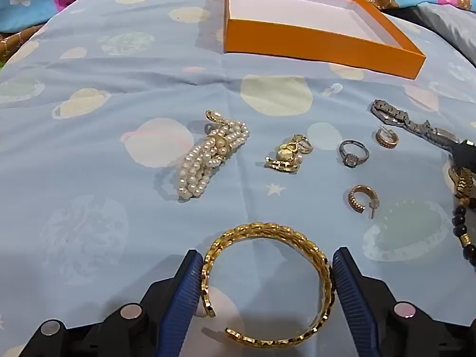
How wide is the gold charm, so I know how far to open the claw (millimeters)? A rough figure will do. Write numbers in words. eighteen millimetres
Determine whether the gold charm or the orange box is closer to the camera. the gold charm
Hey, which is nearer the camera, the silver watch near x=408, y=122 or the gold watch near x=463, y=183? the gold watch
